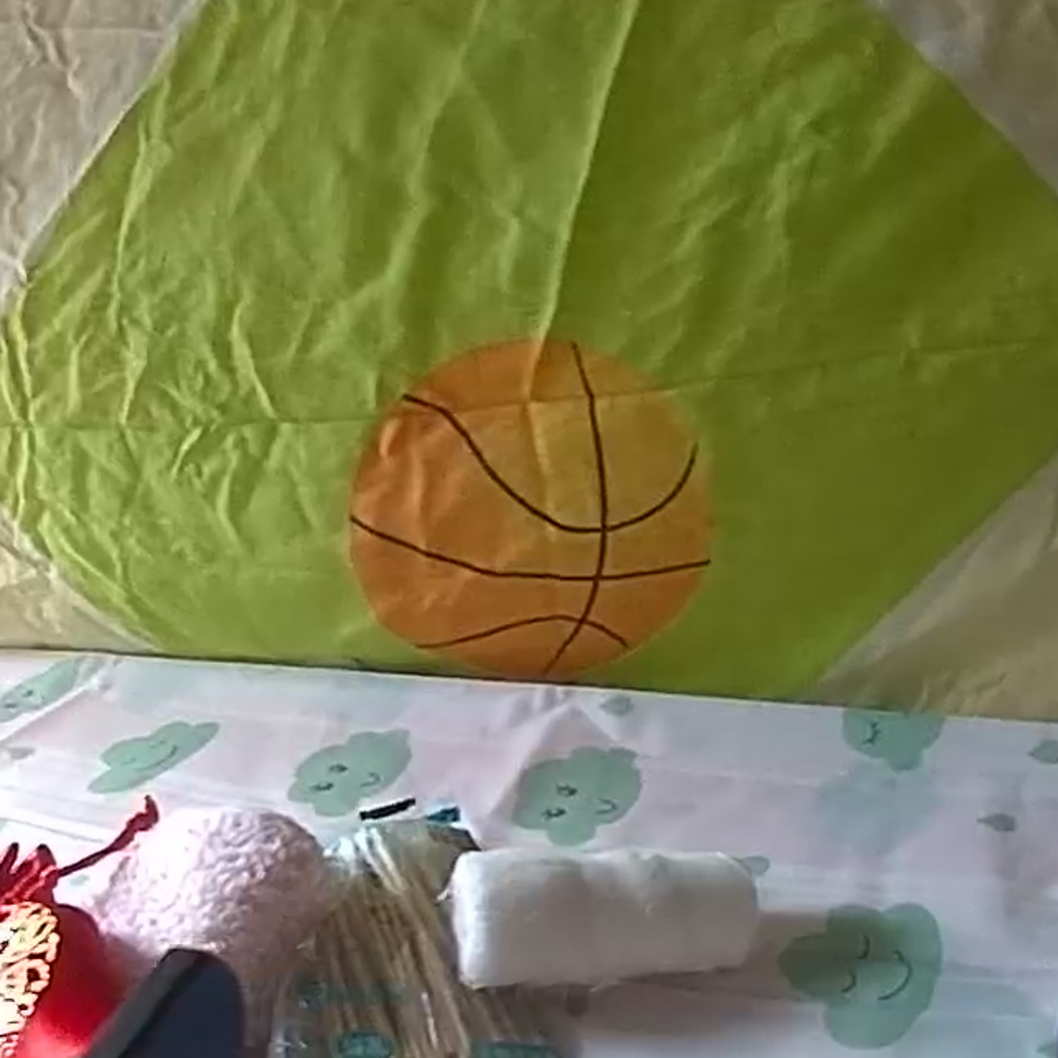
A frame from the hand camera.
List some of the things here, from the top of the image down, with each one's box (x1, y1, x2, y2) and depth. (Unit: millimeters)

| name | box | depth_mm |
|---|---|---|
| pink fuzzy cloth | [92, 809, 328, 994] | 228 |
| white rolled towel | [448, 849, 758, 987] | 238 |

